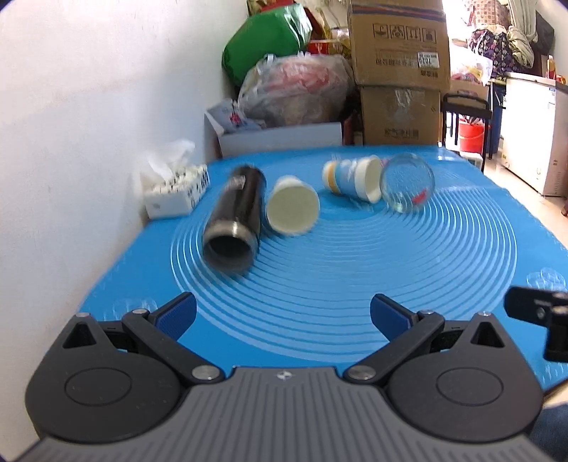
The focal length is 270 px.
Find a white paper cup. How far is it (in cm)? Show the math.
Position in the image: (292, 210)
Edge pixels: (279, 233), (306, 183)
Size in pixels = √((306 - 279)² + (233 - 183)²) = 57 px
Actual size ≈ 7.3 cm
Depth = focal length × actual size / size in pixels = 270 × 7.3 / 57 = 34.6 cm
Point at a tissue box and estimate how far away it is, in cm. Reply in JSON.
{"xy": [176, 194], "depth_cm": 42.5}
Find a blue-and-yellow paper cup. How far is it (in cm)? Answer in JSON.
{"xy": [351, 178], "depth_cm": 38.3}
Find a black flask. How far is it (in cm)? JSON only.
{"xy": [234, 220], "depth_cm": 27.8}
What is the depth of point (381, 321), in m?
0.119
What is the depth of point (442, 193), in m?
0.397
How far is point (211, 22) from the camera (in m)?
0.678
